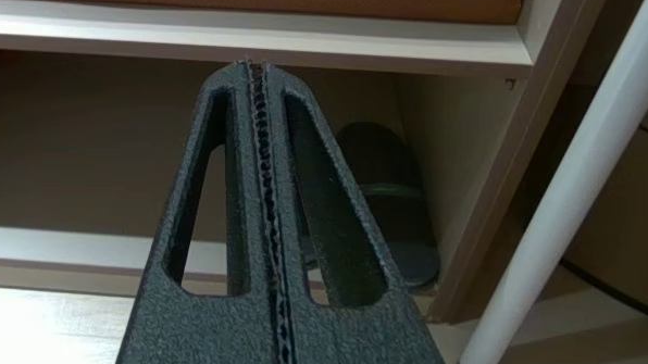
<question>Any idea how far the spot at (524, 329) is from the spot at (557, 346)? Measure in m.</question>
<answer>0.041</answer>
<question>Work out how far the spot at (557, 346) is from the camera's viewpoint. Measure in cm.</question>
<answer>96.7</answer>
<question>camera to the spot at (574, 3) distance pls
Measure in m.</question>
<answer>0.613</answer>
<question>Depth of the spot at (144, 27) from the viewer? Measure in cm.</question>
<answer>62.7</answer>
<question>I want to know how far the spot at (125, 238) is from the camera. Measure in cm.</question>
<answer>90.4</answer>
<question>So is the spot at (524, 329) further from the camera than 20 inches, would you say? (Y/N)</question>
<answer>Y.</answer>
